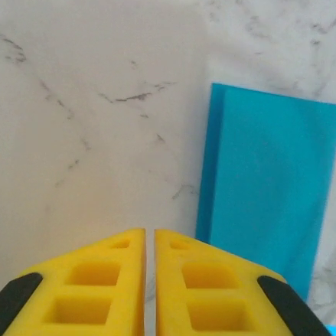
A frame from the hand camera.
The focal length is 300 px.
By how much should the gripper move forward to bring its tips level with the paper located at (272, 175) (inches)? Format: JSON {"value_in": 1.8}
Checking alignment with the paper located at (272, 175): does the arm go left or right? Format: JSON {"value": "right"}
